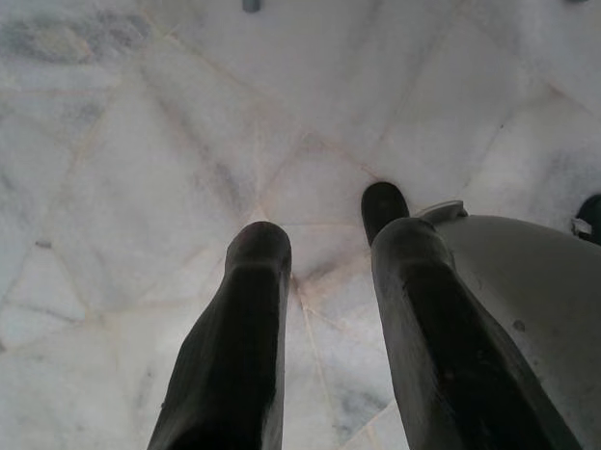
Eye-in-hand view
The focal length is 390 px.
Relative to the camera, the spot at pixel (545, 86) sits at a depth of 554 mm.
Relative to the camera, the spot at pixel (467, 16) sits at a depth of 554 mm.
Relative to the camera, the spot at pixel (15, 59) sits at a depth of 655 mm.
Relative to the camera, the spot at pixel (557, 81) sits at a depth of 551 mm.
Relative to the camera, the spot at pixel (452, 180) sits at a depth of 583 mm.
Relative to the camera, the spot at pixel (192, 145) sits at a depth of 622 mm.
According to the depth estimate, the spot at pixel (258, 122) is 604 mm from the camera.
